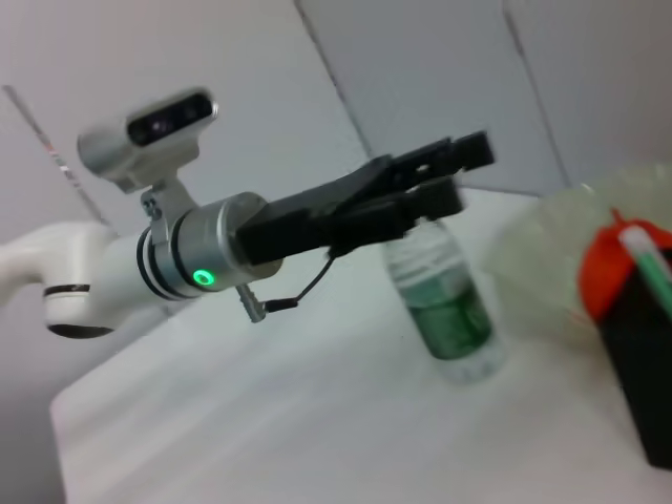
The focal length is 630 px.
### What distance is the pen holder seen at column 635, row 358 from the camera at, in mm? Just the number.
337

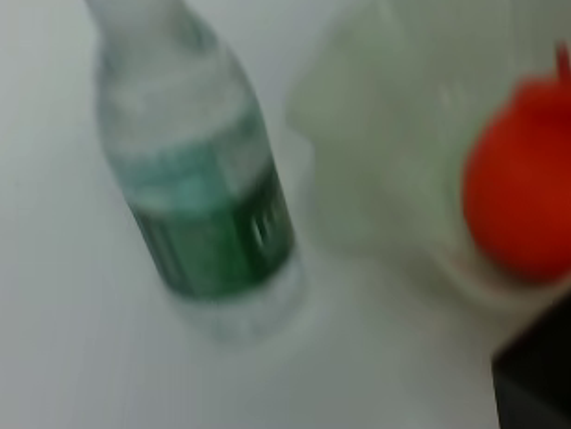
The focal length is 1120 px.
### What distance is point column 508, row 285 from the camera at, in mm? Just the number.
455

